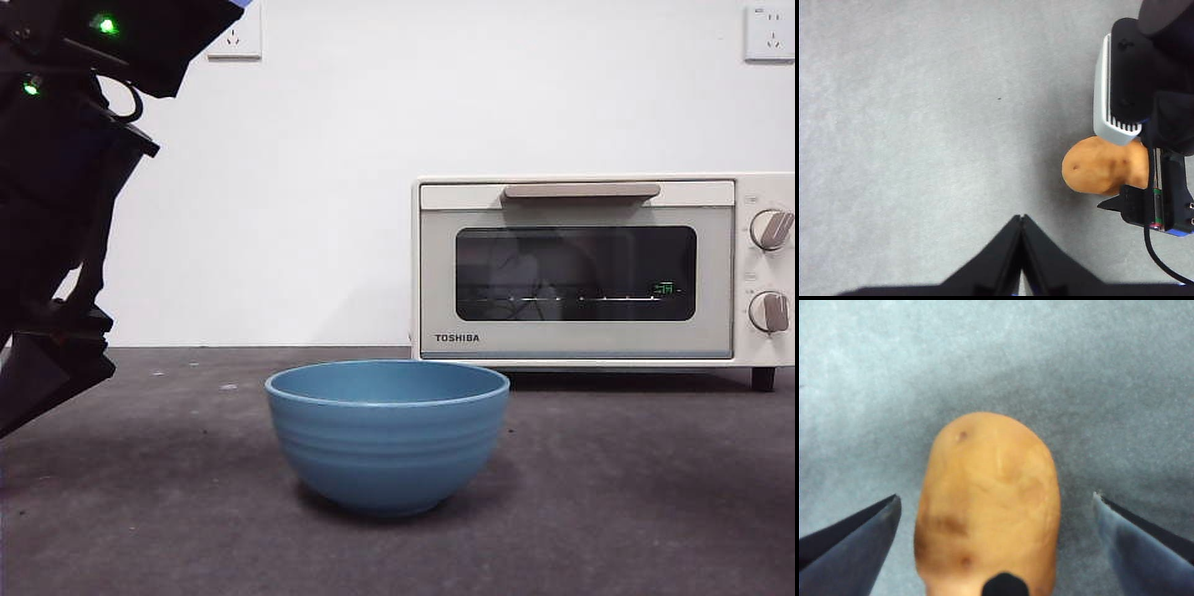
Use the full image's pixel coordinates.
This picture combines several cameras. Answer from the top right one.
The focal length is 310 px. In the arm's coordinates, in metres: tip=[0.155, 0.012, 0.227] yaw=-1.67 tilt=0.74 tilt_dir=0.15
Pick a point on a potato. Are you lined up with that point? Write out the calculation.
Potato: at (1096, 166)
Going straight down, the gripper lands at: (1069, 262)
Gap right in the image: about 0.036 m
Gap up in the image: about 0.082 m
Image right, in the arm's axes = (cos(yaw), sin(yaw)) = (cos(-1.67), sin(-1.67)) = (-0.099, -0.995)
Image up, in the arm's axes = (-sin(yaw), cos(yaw)) = (0.995, -0.099)
Move = gap right * image right + gap up * image up = 0.036 * (-0.099, -0.995) + 0.082 * (0.995, -0.099) = (0.078, -0.044) m
Goal = tip + move = (0.155, 0.012) + (0.078, -0.044) = (0.233, -0.032) m
Distance to move = sqrt(0.078^2 + (-0.044)^2) = 0.090 m
Lined up (within 0.02 m)? 0.090 >= 0.02, so no
